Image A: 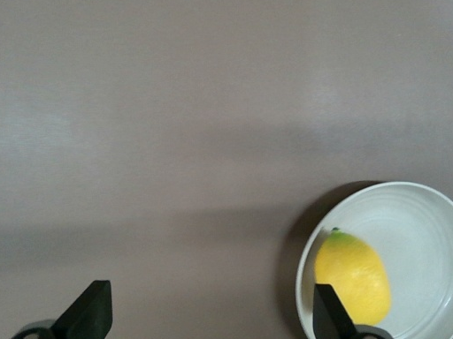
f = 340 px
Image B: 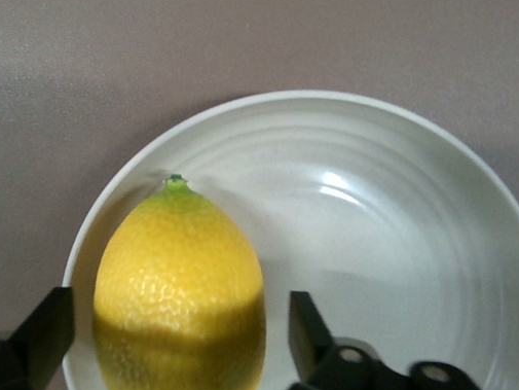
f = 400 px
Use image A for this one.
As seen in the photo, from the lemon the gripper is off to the left.
